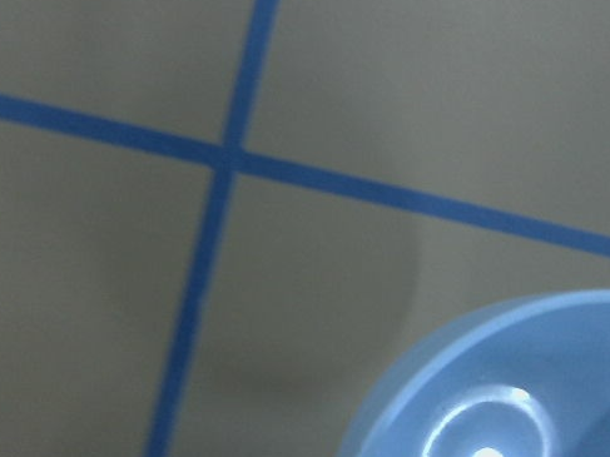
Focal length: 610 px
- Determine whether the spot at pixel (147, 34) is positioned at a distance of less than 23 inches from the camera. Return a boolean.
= true
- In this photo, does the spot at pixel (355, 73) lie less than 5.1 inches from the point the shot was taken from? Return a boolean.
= false
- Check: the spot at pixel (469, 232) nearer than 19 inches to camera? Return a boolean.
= true
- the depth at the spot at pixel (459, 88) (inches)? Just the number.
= 11
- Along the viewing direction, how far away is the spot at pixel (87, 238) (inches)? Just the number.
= 10
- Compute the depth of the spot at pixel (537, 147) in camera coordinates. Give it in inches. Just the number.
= 11
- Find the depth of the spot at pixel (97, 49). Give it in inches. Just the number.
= 10
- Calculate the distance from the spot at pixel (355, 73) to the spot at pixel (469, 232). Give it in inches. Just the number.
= 4
